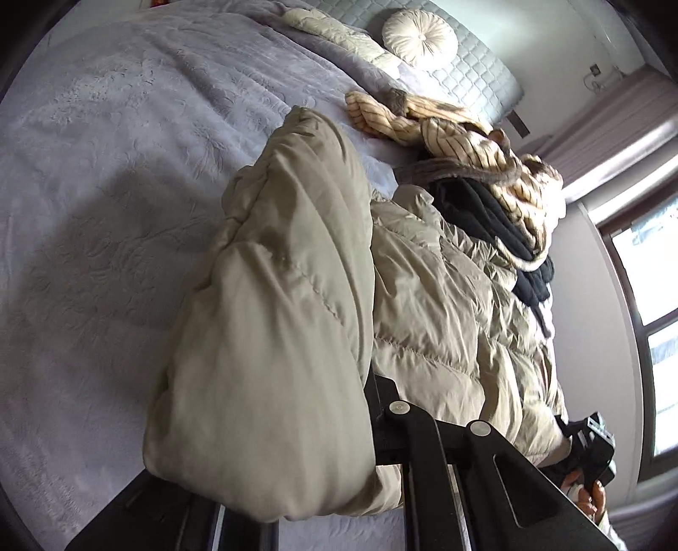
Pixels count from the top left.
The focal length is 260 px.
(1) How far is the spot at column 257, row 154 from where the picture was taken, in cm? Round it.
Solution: 28 cm, roughly.
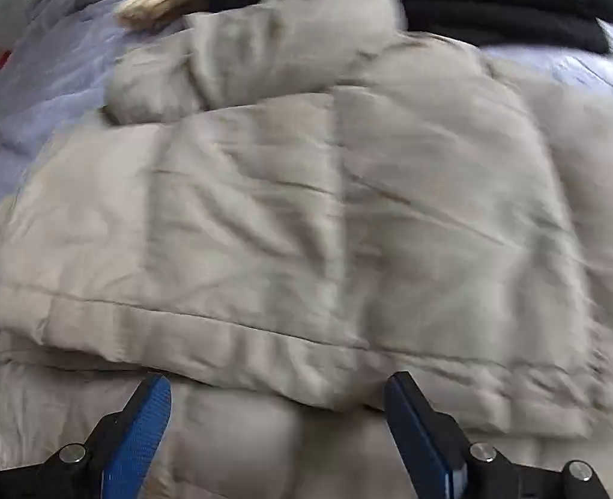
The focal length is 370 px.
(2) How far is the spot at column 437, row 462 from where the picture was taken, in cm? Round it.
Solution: 6 cm, roughly.
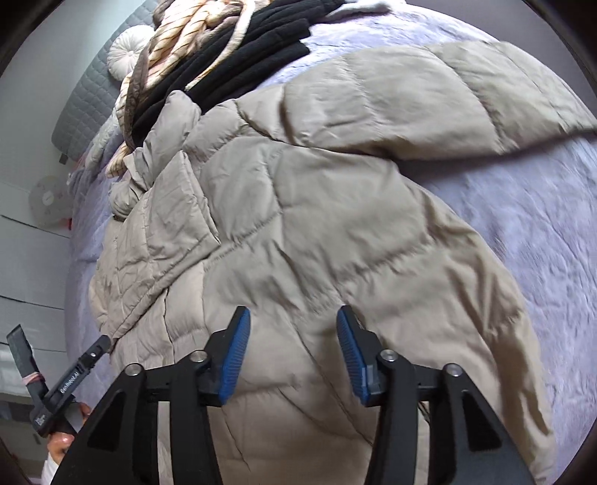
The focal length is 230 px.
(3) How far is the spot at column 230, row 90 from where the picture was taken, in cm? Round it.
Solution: 27 cm, roughly.
